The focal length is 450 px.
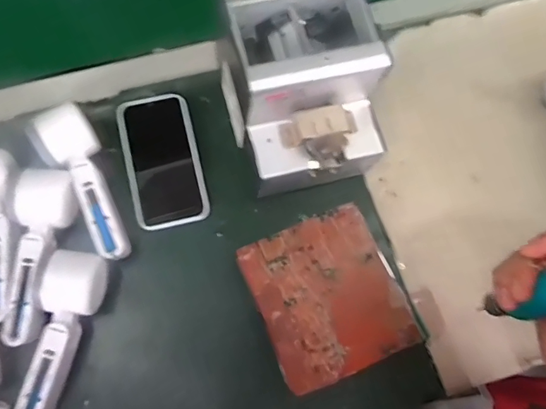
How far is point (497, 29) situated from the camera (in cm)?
55.7

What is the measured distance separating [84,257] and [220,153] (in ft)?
0.575

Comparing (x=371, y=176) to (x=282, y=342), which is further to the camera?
(x=371, y=176)

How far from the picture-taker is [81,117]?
1.506 ft

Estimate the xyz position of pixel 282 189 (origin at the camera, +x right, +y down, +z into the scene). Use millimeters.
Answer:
(9, -17, 490)

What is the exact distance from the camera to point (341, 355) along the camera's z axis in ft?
1.379

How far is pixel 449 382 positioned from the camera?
0.465m

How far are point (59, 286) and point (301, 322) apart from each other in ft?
0.730

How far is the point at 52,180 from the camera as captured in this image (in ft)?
1.386

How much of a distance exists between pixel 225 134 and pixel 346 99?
13.5 centimetres

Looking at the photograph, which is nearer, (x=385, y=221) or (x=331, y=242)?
(x=331, y=242)

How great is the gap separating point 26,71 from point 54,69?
0.247ft

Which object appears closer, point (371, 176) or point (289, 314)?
point (289, 314)

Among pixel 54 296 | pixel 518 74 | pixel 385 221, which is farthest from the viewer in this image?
pixel 518 74

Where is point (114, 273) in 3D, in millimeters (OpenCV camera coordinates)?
(-161, 70, 452)

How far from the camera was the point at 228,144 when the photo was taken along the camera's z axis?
0.490 m

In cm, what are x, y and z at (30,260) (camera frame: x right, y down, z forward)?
(-22.5, 5.2, 40.6)

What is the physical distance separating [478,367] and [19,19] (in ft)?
4.079

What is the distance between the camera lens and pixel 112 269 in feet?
1.481

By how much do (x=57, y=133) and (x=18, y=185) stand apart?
0.216ft

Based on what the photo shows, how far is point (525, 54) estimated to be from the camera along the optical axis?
1.845ft

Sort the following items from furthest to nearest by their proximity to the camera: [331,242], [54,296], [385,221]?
[385,221] > [331,242] > [54,296]

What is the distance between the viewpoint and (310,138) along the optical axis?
415 mm
